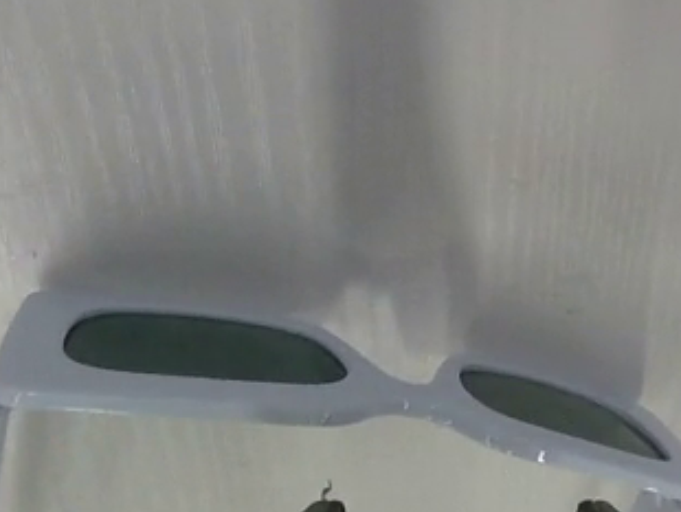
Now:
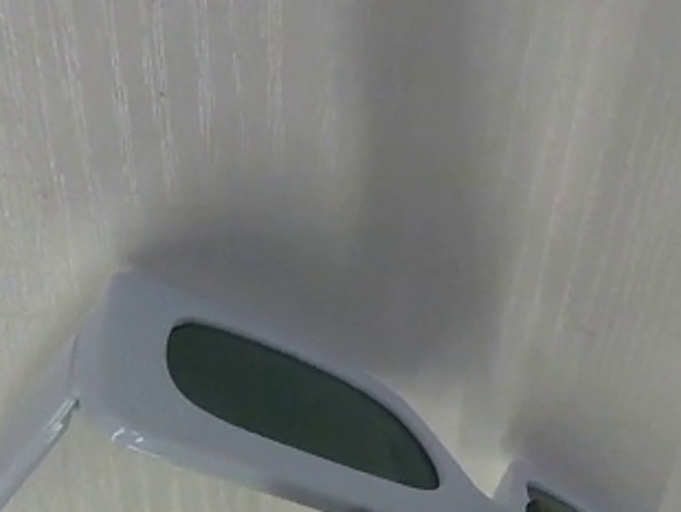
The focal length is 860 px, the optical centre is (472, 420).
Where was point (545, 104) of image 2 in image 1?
out of view
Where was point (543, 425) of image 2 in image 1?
[497, 290]
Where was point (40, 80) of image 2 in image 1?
out of view
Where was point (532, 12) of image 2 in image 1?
out of view
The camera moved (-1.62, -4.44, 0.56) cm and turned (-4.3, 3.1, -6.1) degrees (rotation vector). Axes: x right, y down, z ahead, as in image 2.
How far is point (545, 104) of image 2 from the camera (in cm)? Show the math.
Match in image 1: out of view, so can't triangulate
Depth by eye ≈ 14.2 cm
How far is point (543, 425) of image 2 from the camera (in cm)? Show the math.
Match in image 1: (497, 290)
Lens distortion: small
With the camera's turn undone = (497, 290) rotated by (4.3, -3.1, 6.1) degrees = (468, 224)
Disparity in y = 224 - 425 = -201 px
Pixels from centre = 224 - 420 = -196 px
Depth = (focal length × move down - pixels from centre × move ahead) / disparity = (860 × (-4.44) - (-196) × 0.56) / (-201) = (-3818.4 - (-109.76)) / (-201) = -3708.64 / (-201) = 18.5 cm
